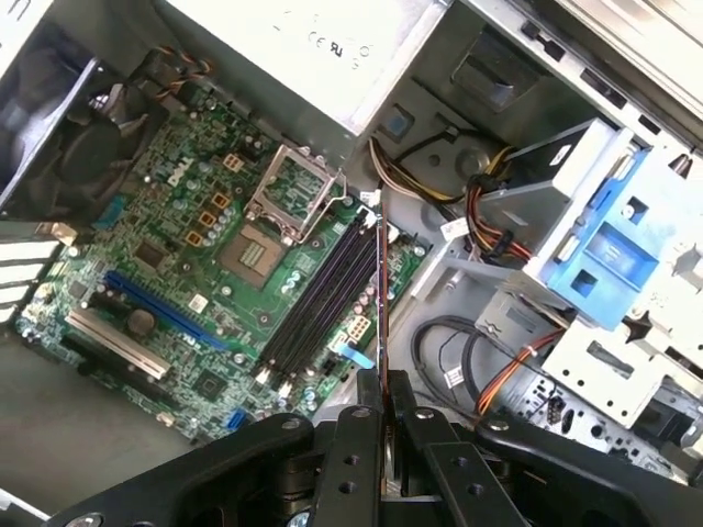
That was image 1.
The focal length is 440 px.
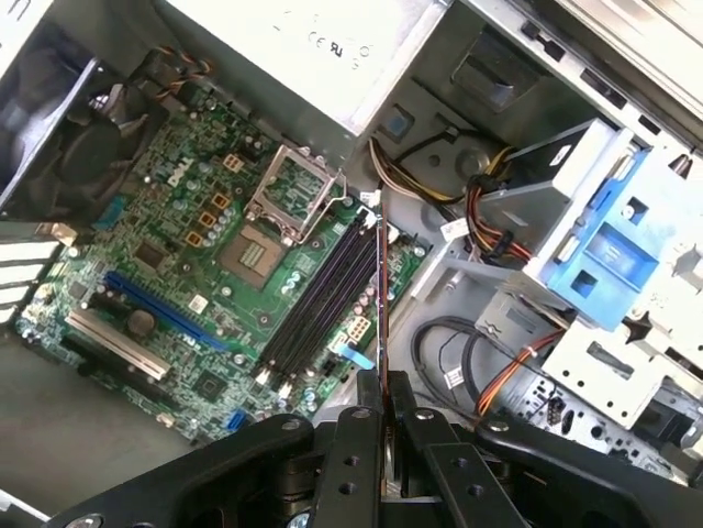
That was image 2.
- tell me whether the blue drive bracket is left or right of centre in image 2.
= right
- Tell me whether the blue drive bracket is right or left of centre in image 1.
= right
